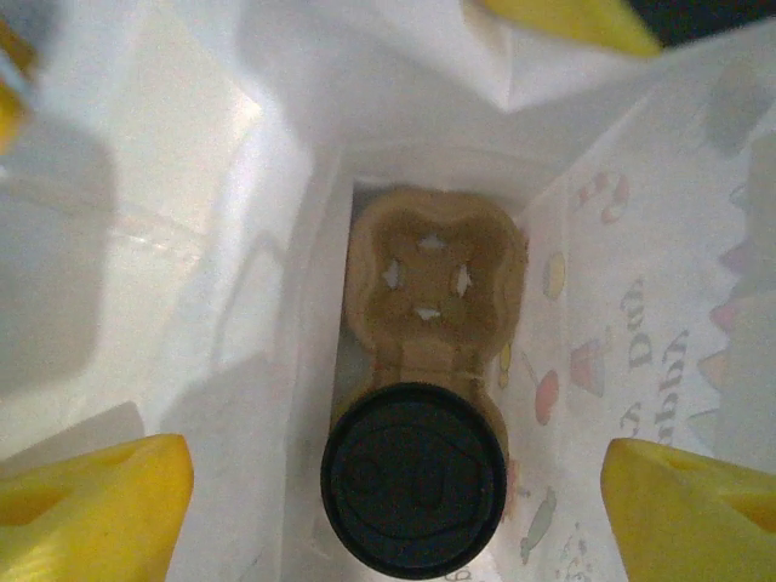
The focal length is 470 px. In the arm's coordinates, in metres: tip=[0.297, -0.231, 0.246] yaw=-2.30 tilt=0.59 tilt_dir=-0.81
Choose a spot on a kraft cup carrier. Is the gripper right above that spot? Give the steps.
Kraft cup carrier: at (431, 285)
Spot straight below the gripper: (382, 394)
Error right in the picture ≈ 0.034 m
Error up in the picture ≈ 0.064 m
Picture right, in the arm's axes = (cos(yaw), sin(yaw)) = (cos(-2.30), sin(-2.30)) = (-0.666, -0.746)
Picture up, in the arm's axes = (-sin(yaw), cos(yaw)) = (0.746, -0.666)
Move = error right × picture right + error up × picture up = 0.034 × (-0.666, -0.746) + 0.064 × (0.746, -0.666) = (0.025, -0.068) m
New position = tip + move = (0.297, -0.231) + (0.025, -0.068) = (0.322, -0.299) m
Length of the move = √(0.025² + (-0.068)²) = 0.072 m
Lined up (within 0.02 m)? 0.072 ≥ 0.02, so no
